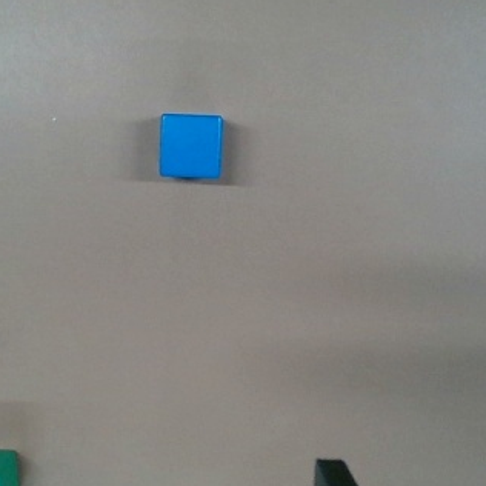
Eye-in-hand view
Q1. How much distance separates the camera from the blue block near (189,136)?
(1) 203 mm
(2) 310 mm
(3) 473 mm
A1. 3

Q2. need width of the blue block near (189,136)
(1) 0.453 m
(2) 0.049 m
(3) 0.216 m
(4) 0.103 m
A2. 2

